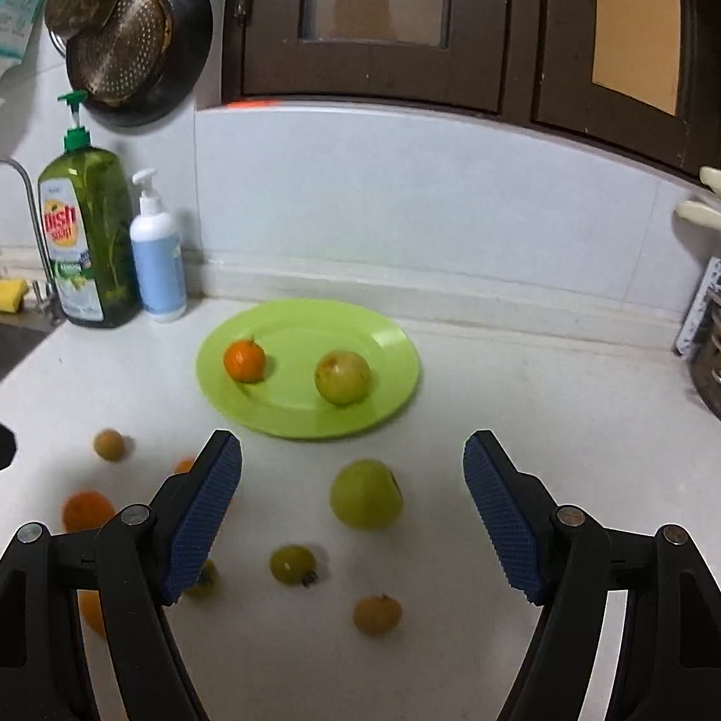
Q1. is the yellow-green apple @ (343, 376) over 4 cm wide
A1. yes

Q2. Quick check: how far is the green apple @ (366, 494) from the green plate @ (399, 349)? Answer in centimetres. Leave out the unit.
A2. 20.1

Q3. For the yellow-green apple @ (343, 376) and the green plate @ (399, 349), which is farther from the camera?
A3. green plate

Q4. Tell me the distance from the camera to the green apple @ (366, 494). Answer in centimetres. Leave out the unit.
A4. 23.1

